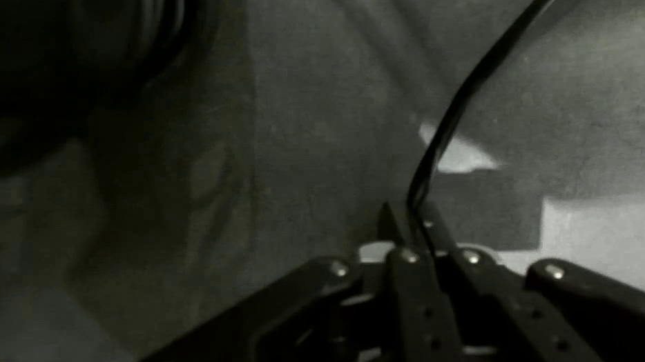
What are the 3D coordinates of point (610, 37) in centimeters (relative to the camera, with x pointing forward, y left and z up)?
(17.0, -9.7, 4.8)

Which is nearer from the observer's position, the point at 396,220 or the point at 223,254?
the point at 396,220

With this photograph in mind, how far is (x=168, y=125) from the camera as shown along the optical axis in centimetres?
18.8

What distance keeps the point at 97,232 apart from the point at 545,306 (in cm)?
16.4

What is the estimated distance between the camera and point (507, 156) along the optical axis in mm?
179

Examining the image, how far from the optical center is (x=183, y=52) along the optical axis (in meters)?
0.18

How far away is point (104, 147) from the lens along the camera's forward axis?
0.19 meters

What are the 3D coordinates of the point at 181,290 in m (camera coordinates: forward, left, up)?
(0.199, 0.055, -0.043)

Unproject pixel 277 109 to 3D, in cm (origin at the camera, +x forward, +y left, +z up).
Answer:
(18.4, 1.6, 2.6)

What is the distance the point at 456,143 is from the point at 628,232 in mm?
68

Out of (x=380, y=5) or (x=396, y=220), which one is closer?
(x=396, y=220)

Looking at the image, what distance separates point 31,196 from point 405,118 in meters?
0.15

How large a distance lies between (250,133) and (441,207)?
7.5 centimetres

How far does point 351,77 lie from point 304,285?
91mm

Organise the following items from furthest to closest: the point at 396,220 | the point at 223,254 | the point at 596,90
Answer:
the point at 223,254 → the point at 596,90 → the point at 396,220

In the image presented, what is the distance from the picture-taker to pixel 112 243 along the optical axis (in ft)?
0.65

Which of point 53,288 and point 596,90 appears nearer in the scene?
point 596,90

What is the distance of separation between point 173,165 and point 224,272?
4.5cm

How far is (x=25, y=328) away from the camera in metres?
0.21

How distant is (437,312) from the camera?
0.10 meters

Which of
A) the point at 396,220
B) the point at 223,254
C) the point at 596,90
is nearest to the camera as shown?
the point at 396,220

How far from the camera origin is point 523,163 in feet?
0.59

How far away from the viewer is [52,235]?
19.9 centimetres
